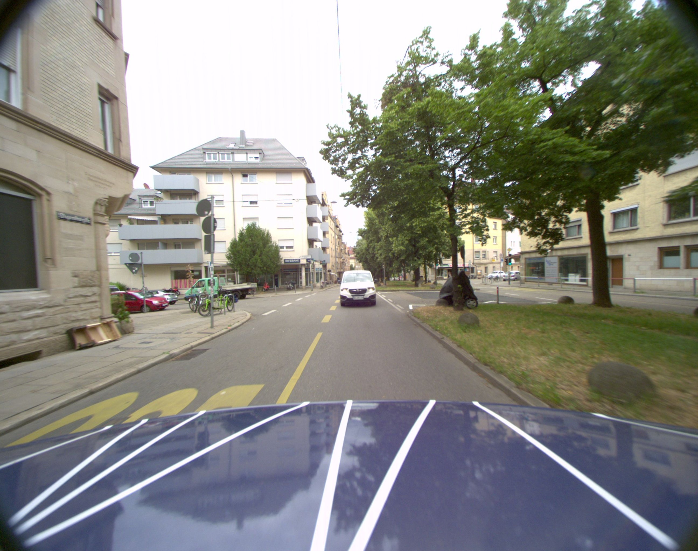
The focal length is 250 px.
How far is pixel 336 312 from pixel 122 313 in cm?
710

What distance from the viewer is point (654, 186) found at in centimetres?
1511

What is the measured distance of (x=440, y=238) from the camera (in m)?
22.1

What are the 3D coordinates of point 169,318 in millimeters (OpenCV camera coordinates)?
(-8586, 1909, 11646)

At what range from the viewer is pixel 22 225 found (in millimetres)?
4970

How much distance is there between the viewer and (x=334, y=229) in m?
64.0

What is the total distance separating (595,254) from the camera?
8.25m

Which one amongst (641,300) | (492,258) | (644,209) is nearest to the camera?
(641,300)

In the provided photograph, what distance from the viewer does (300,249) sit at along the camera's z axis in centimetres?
3136

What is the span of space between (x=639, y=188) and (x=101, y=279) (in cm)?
2762

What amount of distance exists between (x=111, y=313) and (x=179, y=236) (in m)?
26.1

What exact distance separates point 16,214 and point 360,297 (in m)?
10.7

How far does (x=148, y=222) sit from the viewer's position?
2968cm

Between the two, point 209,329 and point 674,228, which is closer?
point 209,329

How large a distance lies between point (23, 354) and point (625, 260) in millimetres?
28086

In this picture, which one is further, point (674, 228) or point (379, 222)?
point (379, 222)

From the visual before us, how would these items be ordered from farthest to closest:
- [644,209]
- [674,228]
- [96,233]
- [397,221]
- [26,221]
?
[397,221], [644,209], [674,228], [96,233], [26,221]

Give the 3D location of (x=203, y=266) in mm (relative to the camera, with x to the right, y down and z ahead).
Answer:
(-18168, -1502, 30395)

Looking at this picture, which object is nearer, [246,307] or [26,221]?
[26,221]

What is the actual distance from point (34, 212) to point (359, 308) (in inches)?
401

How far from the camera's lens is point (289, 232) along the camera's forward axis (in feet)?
102

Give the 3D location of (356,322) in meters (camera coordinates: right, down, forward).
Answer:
(0.21, 1.53, 8.46)

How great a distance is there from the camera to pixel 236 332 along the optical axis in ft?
26.5
